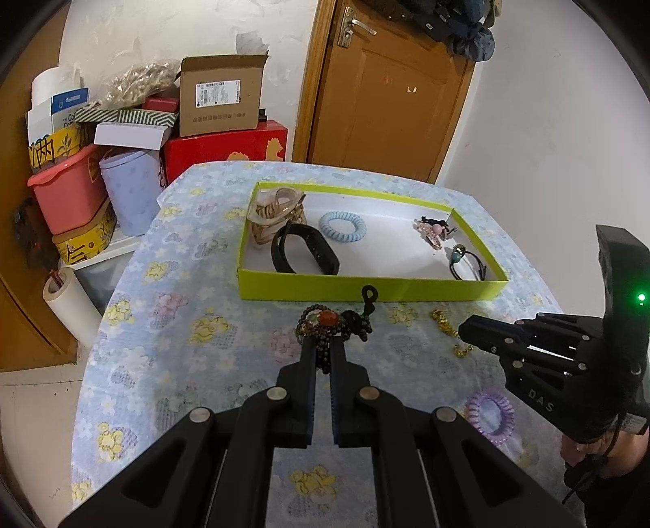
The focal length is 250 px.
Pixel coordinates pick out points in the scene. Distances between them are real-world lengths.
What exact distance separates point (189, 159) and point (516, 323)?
0.808 m

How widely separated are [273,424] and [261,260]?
172mm

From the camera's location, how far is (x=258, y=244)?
22.9 centimetres

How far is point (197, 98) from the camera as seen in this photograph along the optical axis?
49.6cm

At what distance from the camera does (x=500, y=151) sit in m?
0.940

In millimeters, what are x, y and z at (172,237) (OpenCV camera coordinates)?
(-160, -44, 231)

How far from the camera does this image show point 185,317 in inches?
6.72

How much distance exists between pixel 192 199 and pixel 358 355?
278 millimetres

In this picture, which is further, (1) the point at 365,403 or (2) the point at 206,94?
(2) the point at 206,94

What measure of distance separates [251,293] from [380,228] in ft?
0.593

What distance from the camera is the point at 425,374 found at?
0.170 m

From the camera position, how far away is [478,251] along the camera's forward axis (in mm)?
273

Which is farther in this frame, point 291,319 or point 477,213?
point 477,213

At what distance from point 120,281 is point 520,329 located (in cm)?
34.1

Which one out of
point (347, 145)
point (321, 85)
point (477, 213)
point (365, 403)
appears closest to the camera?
point (365, 403)

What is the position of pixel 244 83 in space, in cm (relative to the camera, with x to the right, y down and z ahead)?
(-21.9, -55.7, 52.8)

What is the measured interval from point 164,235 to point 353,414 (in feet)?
0.843

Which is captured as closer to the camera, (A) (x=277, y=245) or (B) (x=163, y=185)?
(A) (x=277, y=245)

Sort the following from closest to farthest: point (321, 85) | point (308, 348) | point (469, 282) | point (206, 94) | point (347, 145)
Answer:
point (308, 348) → point (469, 282) → point (206, 94) → point (321, 85) → point (347, 145)

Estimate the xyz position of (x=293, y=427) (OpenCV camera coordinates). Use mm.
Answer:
(-9, 46, 68)

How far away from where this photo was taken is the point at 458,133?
111.1 centimetres

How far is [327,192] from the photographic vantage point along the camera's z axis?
29.2cm

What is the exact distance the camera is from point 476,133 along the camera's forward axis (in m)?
1.035
